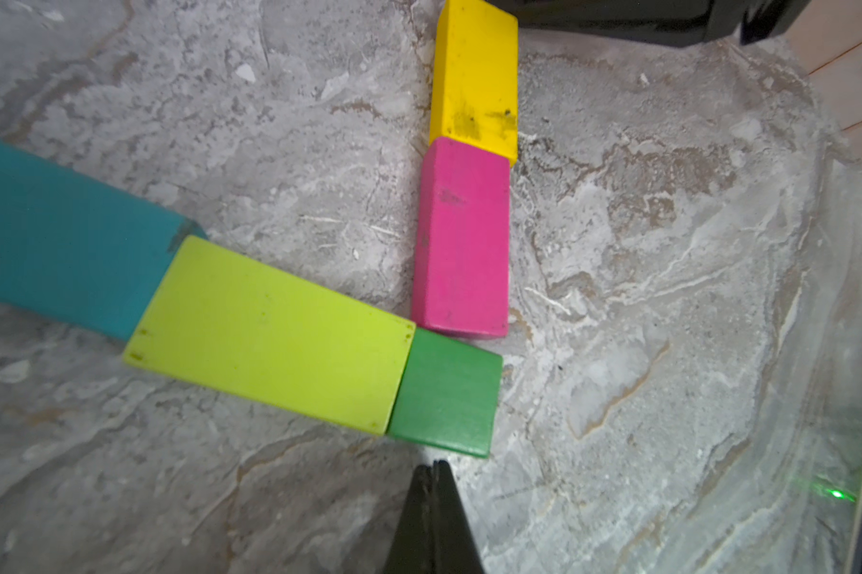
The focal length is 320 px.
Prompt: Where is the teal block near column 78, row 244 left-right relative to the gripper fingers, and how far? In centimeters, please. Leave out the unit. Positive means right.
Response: -7.4

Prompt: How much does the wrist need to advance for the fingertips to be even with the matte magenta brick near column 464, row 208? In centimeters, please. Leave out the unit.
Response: 4.1

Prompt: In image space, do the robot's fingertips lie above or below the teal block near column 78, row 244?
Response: below

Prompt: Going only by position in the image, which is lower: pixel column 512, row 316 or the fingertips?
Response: the fingertips

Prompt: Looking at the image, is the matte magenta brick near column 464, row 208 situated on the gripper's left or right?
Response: right

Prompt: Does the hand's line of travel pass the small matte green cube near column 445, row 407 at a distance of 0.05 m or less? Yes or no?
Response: yes

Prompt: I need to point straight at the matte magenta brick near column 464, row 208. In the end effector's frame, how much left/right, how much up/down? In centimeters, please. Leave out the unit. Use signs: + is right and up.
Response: [1.0, 6.4]

